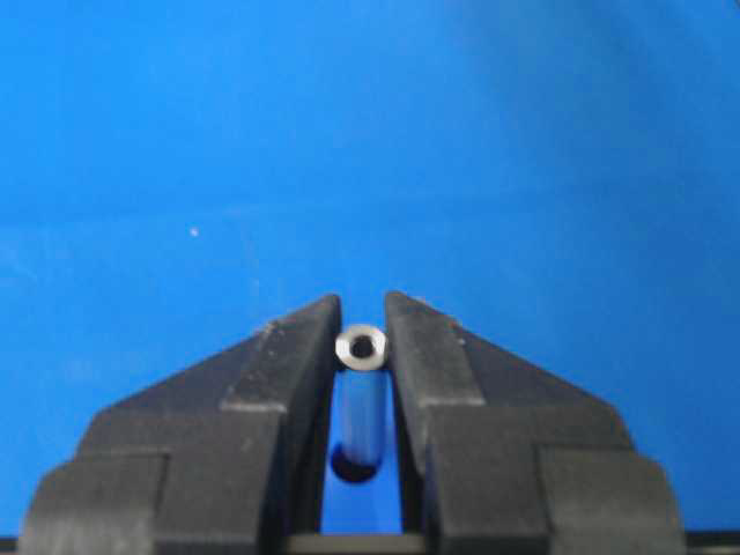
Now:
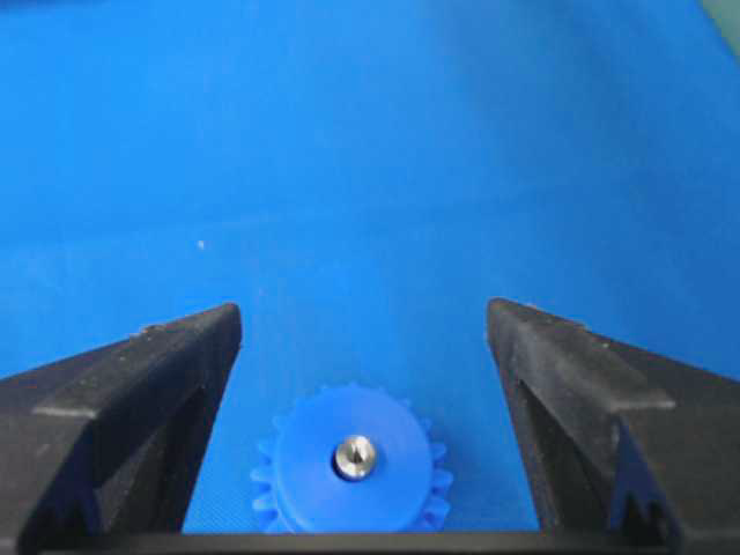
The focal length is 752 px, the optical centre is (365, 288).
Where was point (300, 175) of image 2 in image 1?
[288, 119]
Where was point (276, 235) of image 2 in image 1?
[261, 184]
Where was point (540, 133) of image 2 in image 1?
[556, 79]
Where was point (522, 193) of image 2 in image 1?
[536, 143]
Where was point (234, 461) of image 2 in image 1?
hidden
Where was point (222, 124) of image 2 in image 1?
[202, 63]
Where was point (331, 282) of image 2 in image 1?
[322, 237]
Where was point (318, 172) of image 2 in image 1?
[309, 117]
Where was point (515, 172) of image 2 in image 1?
[528, 121]
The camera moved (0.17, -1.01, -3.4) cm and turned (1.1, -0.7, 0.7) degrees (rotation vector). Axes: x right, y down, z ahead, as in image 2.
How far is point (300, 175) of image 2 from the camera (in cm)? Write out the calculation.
In image 1: (288, 119)
Lens distortion: small
Without the rotation = (288, 119) rotated by (-1.1, 0.7, -0.7) degrees = (296, 135)
Parallax in y = 135 − 175 = -40 px
Pixels from centre = 135 − 288 = -153 px
Depth = (focal length × move down − pixels from centre × move ahead) / parallax = (752 × (-1.01) − (-153) × (-3.4)) / (-40) = (-759.52 − 520.2) / (-40) = -1279.72 / (-40) = 32.0 cm
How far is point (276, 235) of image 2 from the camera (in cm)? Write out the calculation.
In image 1: (261, 184)
Lens distortion: small
Without the rotation = (261, 184) rotated by (-1.1, 0.7, -0.7) degrees = (269, 200)
Parallax in y = 200 − 235 = -35 px
Pixels from centre = 200 − 288 = -88 px
Depth = (focal length × move down − pixels from centre × move ahead) / parallax = (752 × (-1.01) − (-88) × (-3.4)) / (-35) = (-759.52 − 299.2) / (-35) = -1058.72 / (-35) = 30.2 cm
